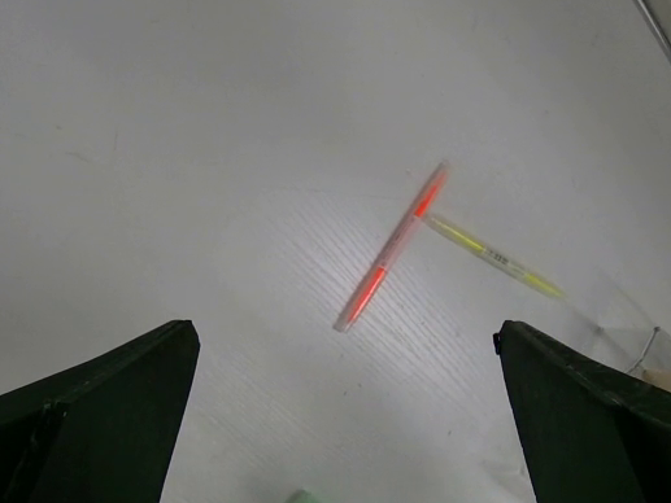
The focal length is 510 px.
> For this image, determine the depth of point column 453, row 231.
About 39.9 centimeters from the camera.
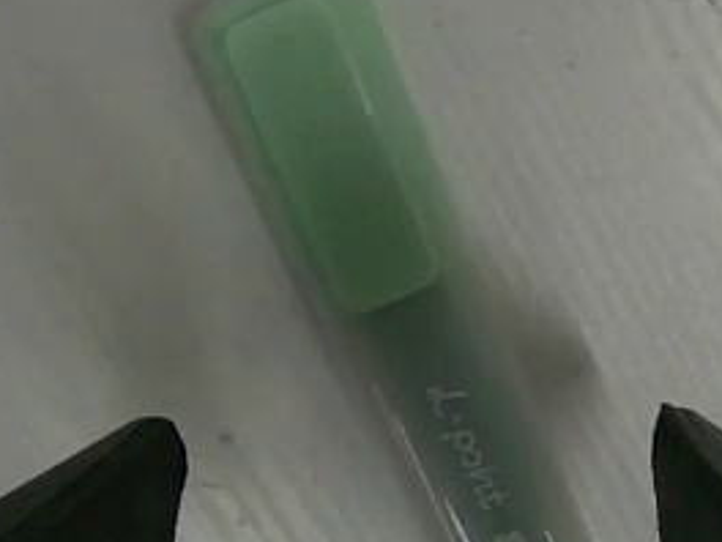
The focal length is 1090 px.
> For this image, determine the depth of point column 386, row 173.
About 15.7 centimeters from the camera.
